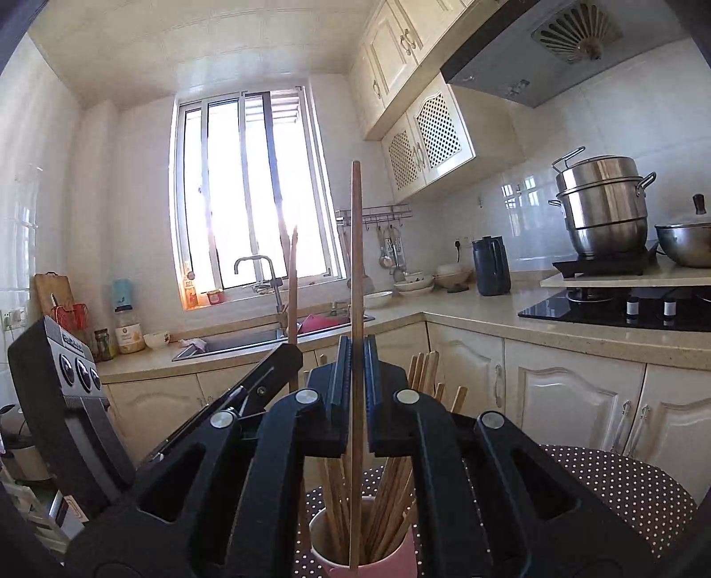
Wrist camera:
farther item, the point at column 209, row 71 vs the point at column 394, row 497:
the point at column 209, row 71
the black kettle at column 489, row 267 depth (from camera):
95 cm
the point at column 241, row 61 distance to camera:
116 cm
